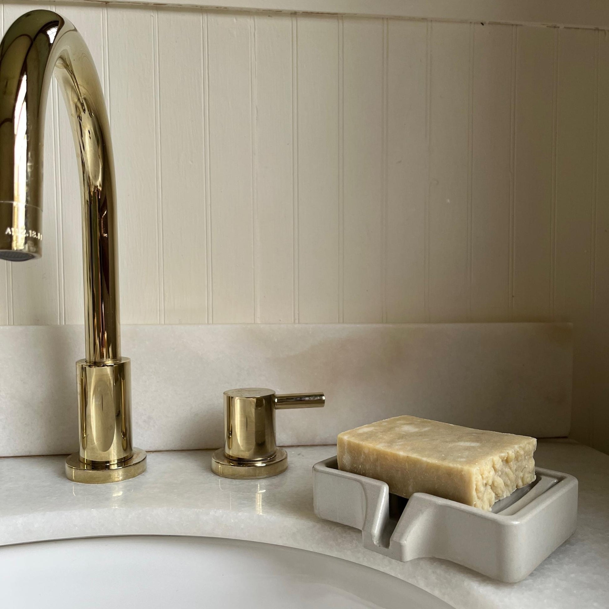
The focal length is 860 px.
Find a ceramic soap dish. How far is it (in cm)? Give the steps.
Position in the image: (453, 520)
Edge pixels: (315, 508), (572, 533)
Apparent size = √((572 - 315)² + (533 - 508)²) = 258 px
True size ≈ 12.7 cm
Distance = focal length × true size / apparent size = 860 × 12.7 / 258 = 42.3 cm
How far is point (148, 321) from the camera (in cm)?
62.3
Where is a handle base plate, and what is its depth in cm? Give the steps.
Position in the image: (248, 466)
Edge pixels: (211, 467), (287, 465)
Apparent size = √((287 - 211)² + (467 - 465)²) = 76 px
True size ≈ 4.8 cm
Distance = focal length × true size / apparent size = 860 × 4.8 / 76 = 54.3 cm
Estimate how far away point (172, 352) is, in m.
0.61
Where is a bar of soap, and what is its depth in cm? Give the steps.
Position in the image: (439, 460)
Edge pixels: (337, 447), (533, 471)
Apparent size = √((533 - 337)² + (471 - 447)²) = 197 px
True size ≈ 10.2 cm
Distance = focal length × true size / apparent size = 860 × 10.2 / 197 = 44.5 cm
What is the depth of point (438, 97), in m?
0.64
